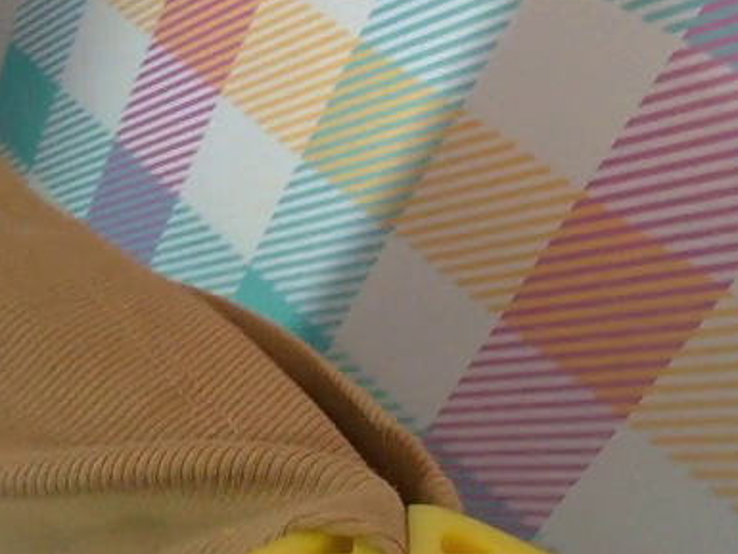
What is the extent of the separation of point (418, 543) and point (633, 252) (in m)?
0.34

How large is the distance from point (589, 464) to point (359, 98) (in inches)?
10.14

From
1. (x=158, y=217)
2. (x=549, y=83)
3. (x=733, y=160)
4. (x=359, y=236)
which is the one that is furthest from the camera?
(x=158, y=217)

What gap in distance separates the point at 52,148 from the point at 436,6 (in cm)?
39.0

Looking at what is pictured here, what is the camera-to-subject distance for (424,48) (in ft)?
1.46

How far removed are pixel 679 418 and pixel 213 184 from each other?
351 millimetres

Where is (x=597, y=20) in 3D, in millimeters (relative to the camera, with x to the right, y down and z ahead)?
(119, -134, 386)

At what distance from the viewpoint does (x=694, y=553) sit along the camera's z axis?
38.1 cm

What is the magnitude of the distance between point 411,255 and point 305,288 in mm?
88

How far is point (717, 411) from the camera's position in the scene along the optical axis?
36.9cm

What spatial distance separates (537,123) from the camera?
40.9 centimetres

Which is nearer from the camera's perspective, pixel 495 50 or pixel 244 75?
pixel 495 50

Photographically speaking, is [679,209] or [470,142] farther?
[470,142]

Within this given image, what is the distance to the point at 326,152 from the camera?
492 millimetres

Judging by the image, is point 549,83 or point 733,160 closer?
point 733,160

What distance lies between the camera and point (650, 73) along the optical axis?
0.37 meters

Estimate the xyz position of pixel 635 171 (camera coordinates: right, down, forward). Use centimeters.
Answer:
(13.7, -5.4, 38.2)

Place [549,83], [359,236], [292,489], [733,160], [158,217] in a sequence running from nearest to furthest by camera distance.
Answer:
[292,489]
[733,160]
[549,83]
[359,236]
[158,217]

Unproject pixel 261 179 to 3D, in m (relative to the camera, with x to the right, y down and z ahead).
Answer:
(-0.075, -0.068, 0.527)

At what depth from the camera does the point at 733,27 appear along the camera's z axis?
0.35 metres

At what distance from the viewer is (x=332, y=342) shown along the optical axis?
50.3 cm

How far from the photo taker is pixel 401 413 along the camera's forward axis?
1.568 ft

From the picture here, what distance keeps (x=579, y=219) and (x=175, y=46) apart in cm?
33.6
